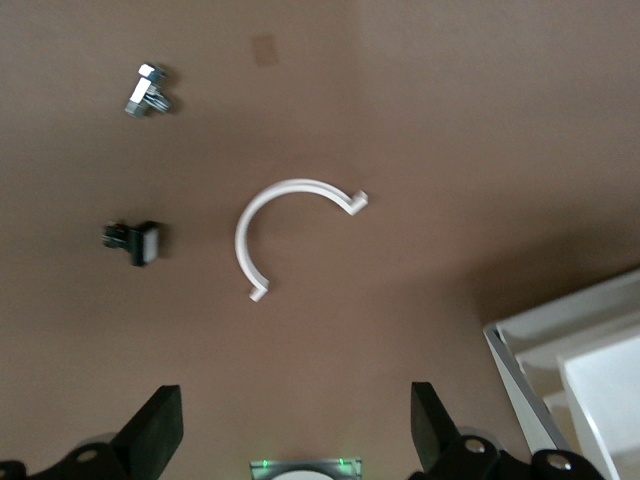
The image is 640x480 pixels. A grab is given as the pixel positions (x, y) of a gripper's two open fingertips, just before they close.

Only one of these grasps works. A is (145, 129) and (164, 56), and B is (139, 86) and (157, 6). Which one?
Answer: A

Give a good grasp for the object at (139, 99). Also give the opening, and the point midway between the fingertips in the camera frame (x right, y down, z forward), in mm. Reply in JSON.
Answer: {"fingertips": [[129, 82], [179, 110]], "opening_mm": 58, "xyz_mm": [-184, -161, 420]}

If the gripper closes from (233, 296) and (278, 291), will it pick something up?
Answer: No

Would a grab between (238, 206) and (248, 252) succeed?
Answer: No

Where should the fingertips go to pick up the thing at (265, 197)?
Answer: [[249, 191], [268, 209]]

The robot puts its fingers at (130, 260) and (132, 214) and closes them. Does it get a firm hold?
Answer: Yes

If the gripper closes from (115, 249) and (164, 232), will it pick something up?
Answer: No

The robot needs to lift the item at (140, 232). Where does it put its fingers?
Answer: [[132, 207], [132, 269]]

